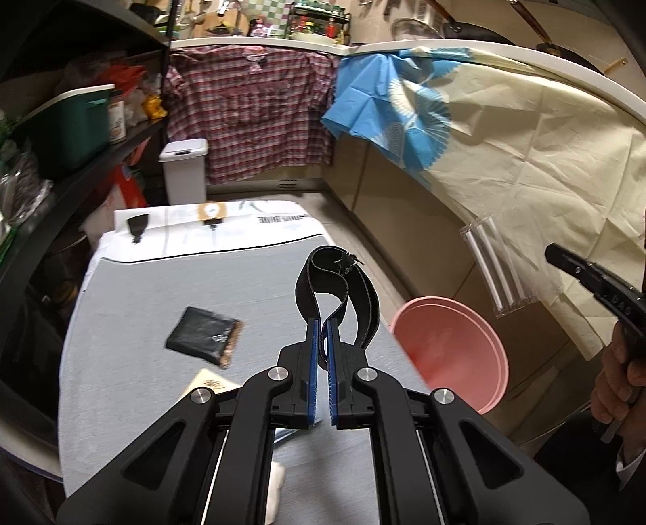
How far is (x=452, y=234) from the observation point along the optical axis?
0.576 meters

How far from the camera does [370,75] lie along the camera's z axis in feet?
2.261

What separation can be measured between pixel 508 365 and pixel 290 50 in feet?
4.486

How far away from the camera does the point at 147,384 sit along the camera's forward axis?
0.668 ft

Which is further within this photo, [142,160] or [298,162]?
[298,162]

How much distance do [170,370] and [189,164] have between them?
834mm

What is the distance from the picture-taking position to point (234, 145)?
1004 mm

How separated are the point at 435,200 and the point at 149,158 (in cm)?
112.5

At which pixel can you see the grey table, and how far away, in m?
[121,303], 0.271 m

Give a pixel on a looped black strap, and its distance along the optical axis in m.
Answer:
(335,279), 0.130 m

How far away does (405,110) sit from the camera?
0.578m

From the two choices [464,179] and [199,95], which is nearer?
[464,179]

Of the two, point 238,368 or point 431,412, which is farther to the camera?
point 238,368

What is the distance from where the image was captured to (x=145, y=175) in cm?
83.8

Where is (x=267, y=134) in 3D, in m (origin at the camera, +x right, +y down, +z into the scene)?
(-0.264, -0.603, 1.036)

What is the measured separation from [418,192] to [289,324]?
56.3 centimetres

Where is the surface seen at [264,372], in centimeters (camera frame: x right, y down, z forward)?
(-2.0, 3.8, 7.8)

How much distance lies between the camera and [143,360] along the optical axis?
8.83 inches

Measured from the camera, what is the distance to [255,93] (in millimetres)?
885
